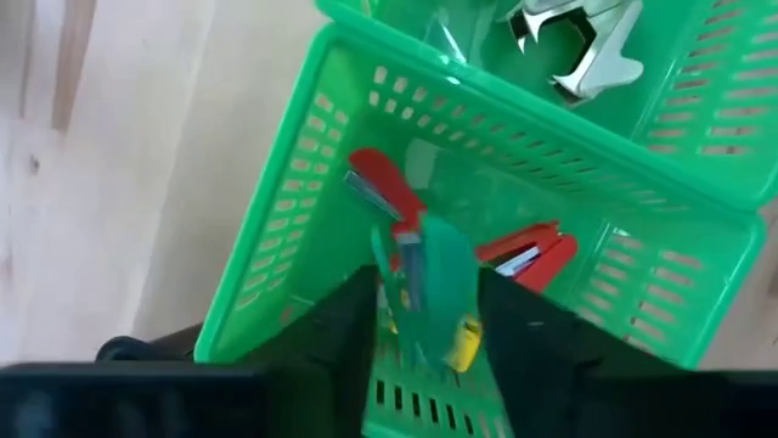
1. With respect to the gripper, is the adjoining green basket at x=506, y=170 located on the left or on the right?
Hmm, right.
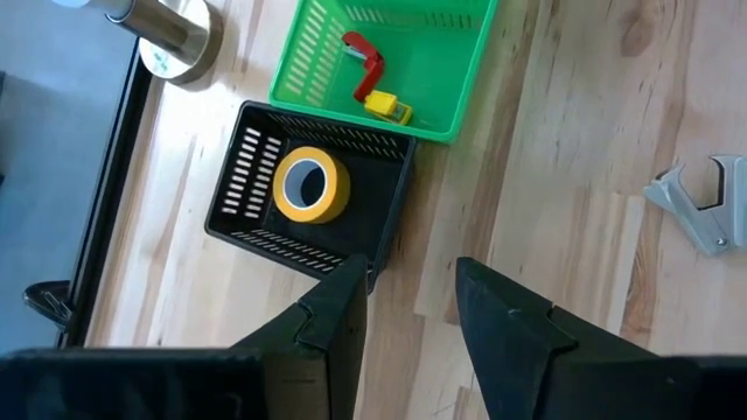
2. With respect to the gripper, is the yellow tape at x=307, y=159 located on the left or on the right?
Hmm, left.
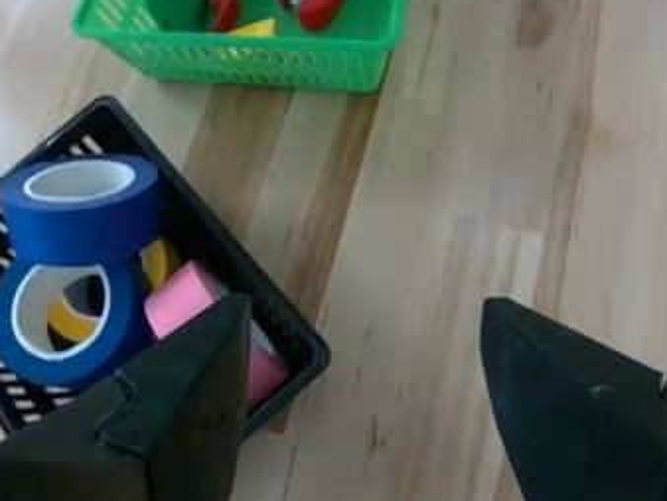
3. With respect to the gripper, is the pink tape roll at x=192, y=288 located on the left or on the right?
Hmm, left.
